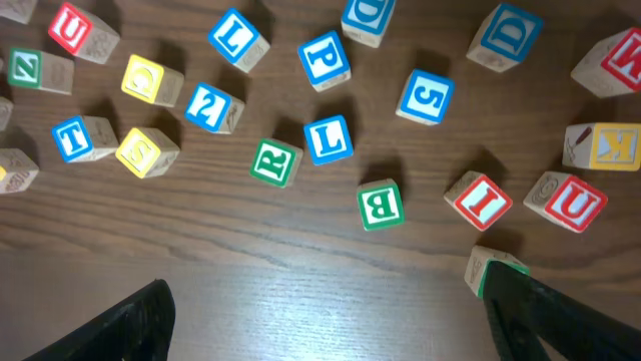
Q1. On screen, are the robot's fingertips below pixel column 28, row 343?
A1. No.

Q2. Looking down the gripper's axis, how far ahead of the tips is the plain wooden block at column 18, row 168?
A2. Around 7.4 inches to go.

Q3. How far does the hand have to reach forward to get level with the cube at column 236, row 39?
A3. 7.3 inches ahead.

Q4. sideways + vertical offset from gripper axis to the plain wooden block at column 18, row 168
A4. The alignment correction needed for the plain wooden block at column 18, row 168 in the gripper's frame is 10.5 inches left and 1.5 inches down.

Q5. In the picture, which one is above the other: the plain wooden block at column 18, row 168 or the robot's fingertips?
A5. In the picture, the plain wooden block at column 18, row 168 is above the robot's fingertips.

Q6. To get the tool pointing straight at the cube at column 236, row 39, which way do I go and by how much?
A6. Needs 2.4 inches left and 2.6 inches up to point at the cube at column 236, row 39.

